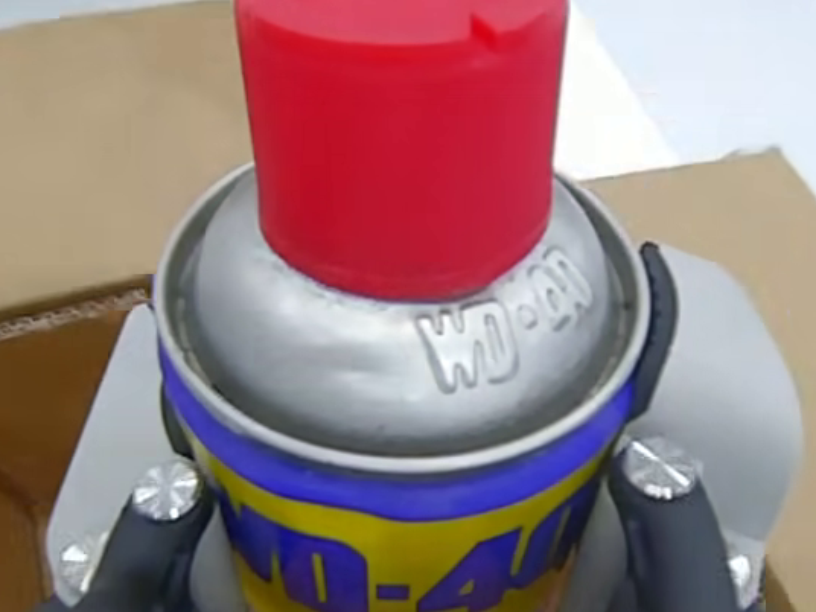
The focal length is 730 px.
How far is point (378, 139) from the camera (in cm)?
6.7
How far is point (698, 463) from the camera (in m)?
0.089
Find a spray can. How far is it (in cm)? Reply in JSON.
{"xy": [405, 326], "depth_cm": 7.9}
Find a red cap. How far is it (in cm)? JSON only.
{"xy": [398, 52], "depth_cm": 6.2}
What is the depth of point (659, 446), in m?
0.090
